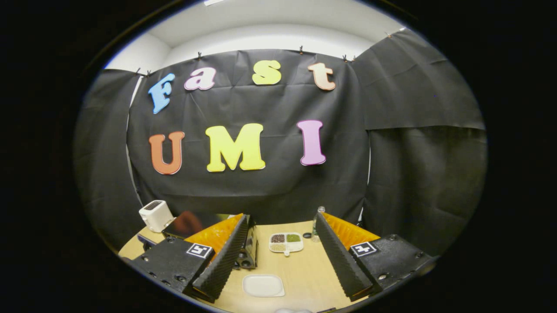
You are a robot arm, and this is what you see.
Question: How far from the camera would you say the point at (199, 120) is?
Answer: approximately 72.7 centimeters

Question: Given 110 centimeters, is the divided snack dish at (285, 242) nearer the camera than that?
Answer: yes

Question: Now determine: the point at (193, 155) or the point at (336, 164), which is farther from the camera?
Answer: the point at (336, 164)

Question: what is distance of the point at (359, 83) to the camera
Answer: approximately 80.2 centimeters

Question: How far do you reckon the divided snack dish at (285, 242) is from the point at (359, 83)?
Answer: approximately 130.2 centimeters

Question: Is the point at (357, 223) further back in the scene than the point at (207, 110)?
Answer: yes

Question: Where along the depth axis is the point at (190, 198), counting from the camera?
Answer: approximately 71.8 centimeters

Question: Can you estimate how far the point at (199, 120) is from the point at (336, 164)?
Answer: approximately 92.6 centimeters

